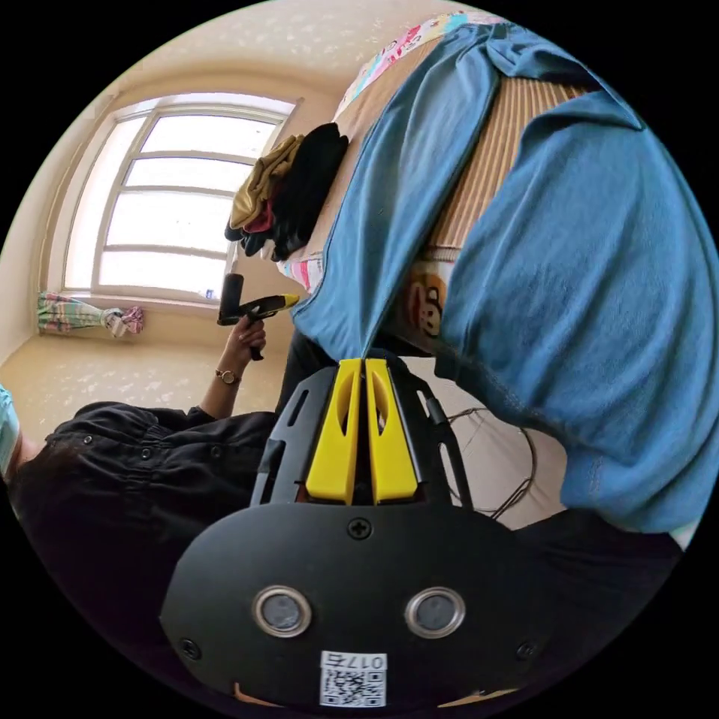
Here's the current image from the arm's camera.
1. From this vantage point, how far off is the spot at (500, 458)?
around 0.63 m
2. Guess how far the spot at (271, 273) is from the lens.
around 1.50 m
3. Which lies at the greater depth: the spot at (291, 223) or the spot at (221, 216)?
the spot at (221, 216)
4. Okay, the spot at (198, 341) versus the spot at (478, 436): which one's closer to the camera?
the spot at (478, 436)
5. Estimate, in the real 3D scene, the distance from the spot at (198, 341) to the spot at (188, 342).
around 0.09 m
